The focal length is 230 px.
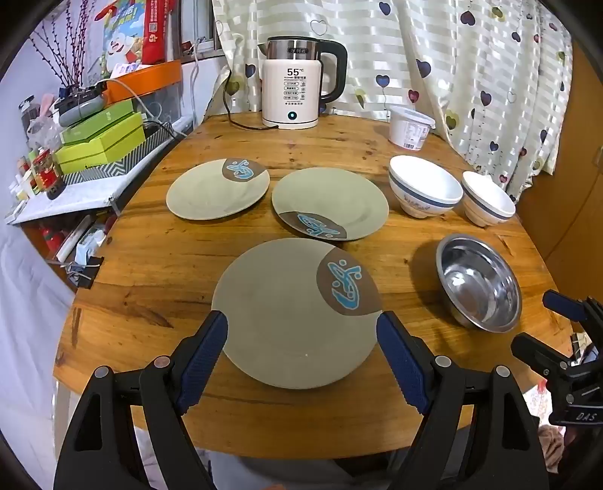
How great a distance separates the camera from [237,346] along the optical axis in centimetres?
17.1

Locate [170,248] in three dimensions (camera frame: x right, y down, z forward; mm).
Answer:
(-156, -6, 248)

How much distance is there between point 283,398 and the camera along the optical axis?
6.11 inches

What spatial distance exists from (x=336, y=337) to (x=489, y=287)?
20.9cm

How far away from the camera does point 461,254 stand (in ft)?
0.758

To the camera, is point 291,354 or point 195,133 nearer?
point 291,354

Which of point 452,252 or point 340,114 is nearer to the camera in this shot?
point 452,252

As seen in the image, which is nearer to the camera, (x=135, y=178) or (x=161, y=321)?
(x=161, y=321)

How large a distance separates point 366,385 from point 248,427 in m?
0.100

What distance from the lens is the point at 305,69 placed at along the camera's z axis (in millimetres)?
395

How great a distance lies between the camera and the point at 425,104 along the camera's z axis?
0.574m

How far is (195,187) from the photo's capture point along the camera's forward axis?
1.013ft

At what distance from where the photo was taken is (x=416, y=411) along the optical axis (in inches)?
5.66

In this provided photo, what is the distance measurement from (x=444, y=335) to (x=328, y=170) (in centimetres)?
27.3

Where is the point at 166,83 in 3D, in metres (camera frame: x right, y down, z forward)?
(-0.381, -0.483, 0.445)

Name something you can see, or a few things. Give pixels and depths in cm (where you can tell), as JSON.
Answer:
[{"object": "white tub", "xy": [410, 126], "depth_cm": 42.4}, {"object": "white kettle", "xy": [292, 88], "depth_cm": 42.4}, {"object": "round wooden worktop", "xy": [158, 271], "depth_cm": 22.5}, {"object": "curtain", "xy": [471, 75]}]

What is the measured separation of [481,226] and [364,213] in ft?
0.749

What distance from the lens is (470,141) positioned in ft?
2.020
